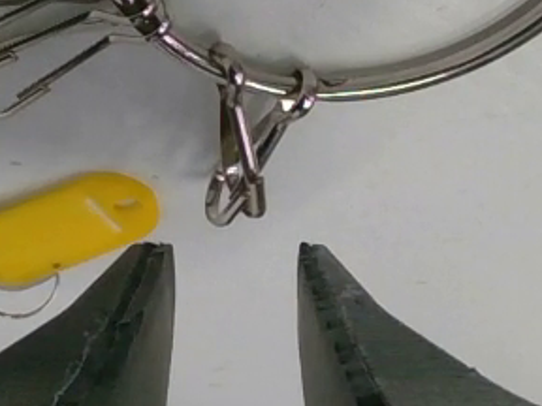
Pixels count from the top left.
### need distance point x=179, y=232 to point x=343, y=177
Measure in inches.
Around 1.6 inches.

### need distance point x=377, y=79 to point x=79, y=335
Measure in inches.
Around 3.1 inches.

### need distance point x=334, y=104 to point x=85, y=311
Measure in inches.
Around 2.7 inches.

